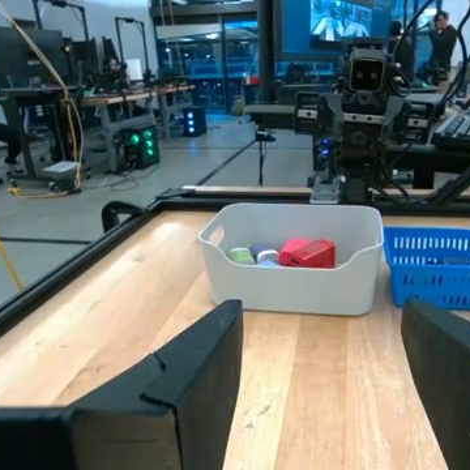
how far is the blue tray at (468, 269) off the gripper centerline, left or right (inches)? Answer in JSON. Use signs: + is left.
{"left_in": -6.9}
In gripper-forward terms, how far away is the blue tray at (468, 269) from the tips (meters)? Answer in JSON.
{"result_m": 0.288}
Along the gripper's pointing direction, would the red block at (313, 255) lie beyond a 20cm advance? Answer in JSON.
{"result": true}
